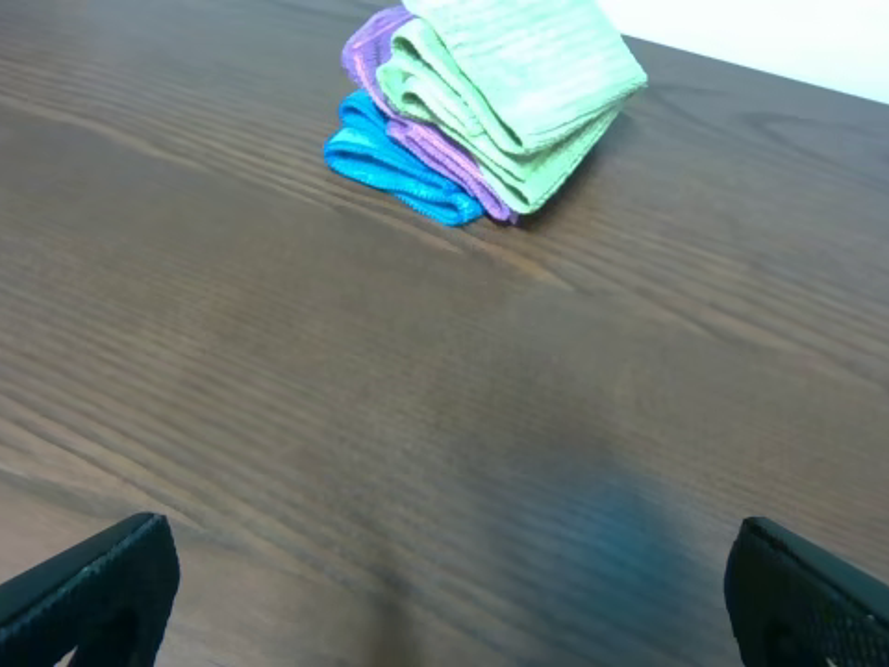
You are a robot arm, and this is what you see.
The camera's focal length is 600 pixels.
In end-effector terms, how much left/right and up/down until the tool tip points at the purple cloth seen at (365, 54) in cm? Round it.
Answer: left by 4 cm / up by 7 cm
Ignoring left-right and up-down, how far ahead of the fingers along the gripper's axis is the purple cloth in cm? Round it.
Answer: 28 cm
